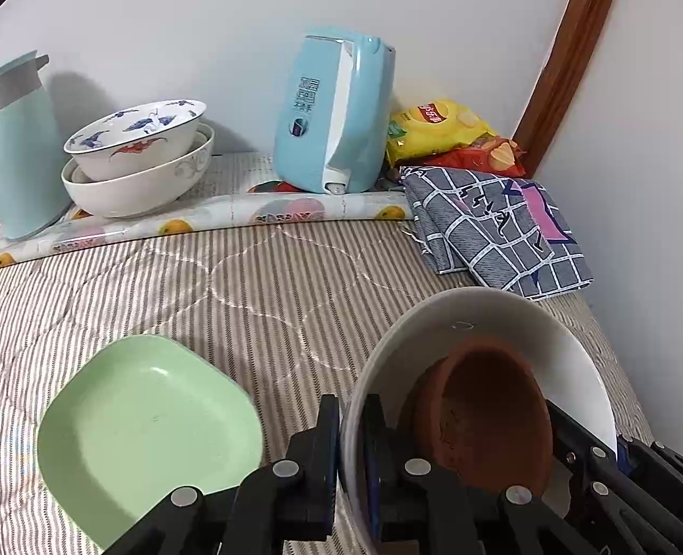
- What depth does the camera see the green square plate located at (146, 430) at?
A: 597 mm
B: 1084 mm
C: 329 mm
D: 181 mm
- D
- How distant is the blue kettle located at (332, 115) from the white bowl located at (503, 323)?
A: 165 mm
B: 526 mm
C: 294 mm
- C
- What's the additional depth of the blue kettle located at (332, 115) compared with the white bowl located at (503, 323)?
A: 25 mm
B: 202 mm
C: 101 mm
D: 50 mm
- B
